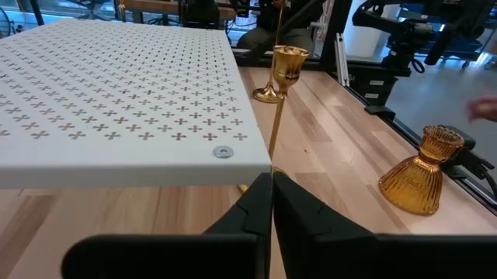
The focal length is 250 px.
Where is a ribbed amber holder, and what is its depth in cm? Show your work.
Position in the image: (411, 182)
Edges: (403, 208), (435, 126)
Size in the image = √((435 − 403)² + (208 − 126)²) = 88 px
Actual size ≈ 10.7 cm
Distance from the camera = focal length × actual size / size in the image = 250 × 10.7 / 88 = 30.4 cm
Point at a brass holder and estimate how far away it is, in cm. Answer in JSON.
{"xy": [265, 94], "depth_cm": 54.1}
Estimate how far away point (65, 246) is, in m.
0.22
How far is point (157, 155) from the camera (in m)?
0.12
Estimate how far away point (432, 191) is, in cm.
30.0
